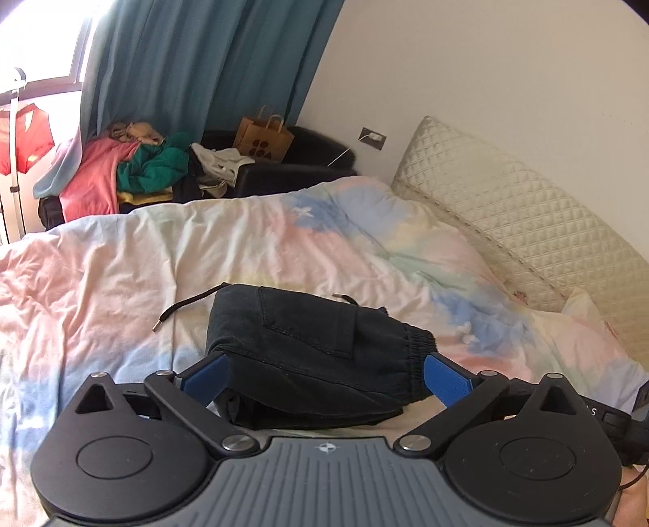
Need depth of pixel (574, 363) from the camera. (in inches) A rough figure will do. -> 27 inches.
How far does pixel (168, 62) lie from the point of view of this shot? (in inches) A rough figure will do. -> 41 inches.
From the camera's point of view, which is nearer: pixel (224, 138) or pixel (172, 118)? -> Pixel (172, 118).
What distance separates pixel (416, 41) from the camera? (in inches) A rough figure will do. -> 43 inches.
